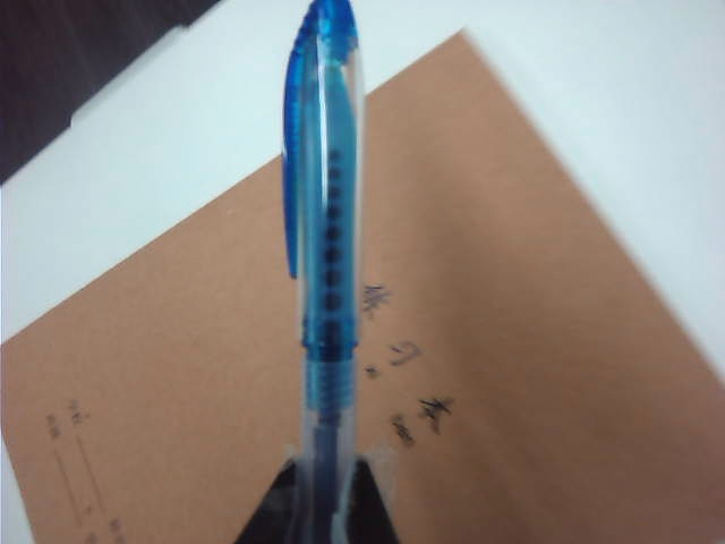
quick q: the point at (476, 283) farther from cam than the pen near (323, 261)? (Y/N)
Y
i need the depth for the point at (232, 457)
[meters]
The depth is 0.191 m.
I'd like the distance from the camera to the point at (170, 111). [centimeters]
Looks like 23.3 cm.
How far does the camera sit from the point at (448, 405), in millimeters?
It's roughly 175 mm from the lens.
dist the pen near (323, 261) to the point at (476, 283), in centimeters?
Roughly 9.7 cm in a straight line.
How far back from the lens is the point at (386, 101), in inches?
8.0 in, roughly.
